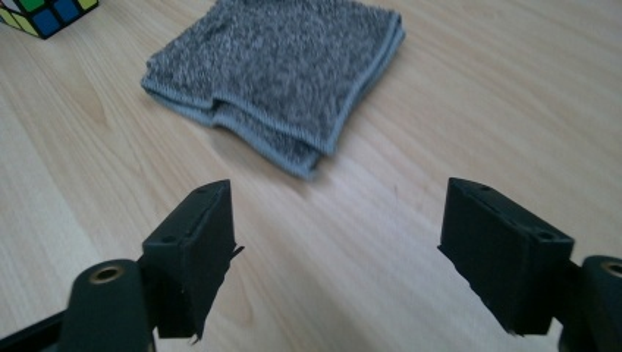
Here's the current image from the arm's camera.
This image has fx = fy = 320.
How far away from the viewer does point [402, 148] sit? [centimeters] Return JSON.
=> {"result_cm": 19.7}
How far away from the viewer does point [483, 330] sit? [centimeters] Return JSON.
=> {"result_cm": 14.4}
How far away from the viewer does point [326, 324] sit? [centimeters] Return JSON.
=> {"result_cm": 14.3}
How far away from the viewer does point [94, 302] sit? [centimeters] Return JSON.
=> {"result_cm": 5.5}
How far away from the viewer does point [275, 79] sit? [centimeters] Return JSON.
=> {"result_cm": 20.9}
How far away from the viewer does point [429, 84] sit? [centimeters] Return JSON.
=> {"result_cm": 22.8}
